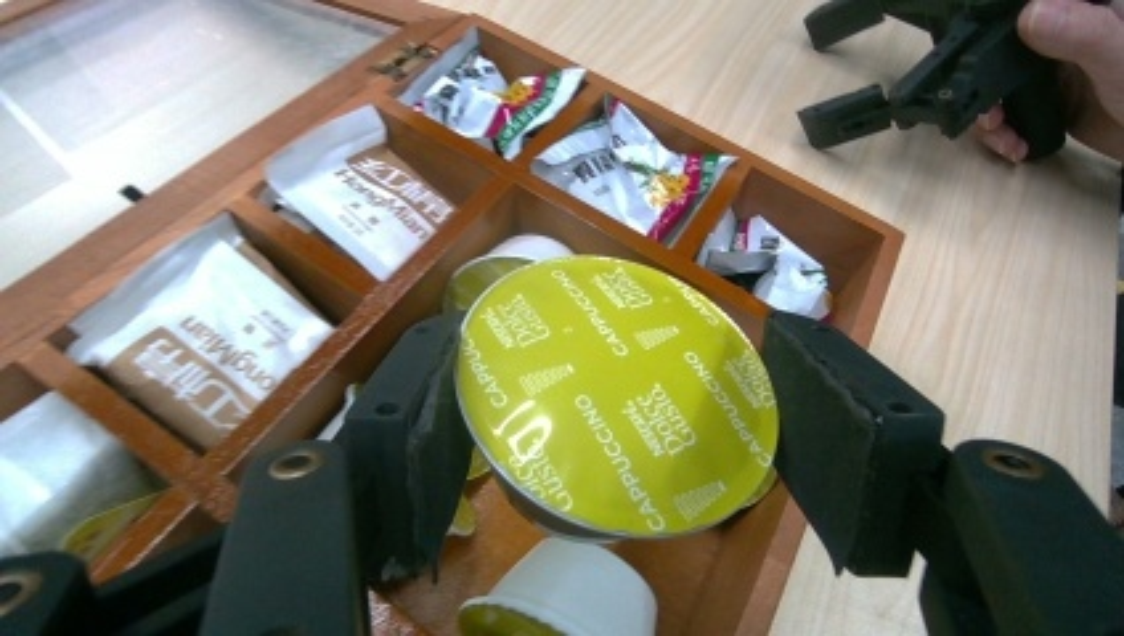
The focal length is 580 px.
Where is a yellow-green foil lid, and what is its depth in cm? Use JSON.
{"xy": [613, 390], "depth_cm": 9.0}
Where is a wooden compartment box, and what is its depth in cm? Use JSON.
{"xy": [717, 571], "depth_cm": 17.3}
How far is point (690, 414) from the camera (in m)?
0.089
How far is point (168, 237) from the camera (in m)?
0.165
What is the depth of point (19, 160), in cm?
23.0
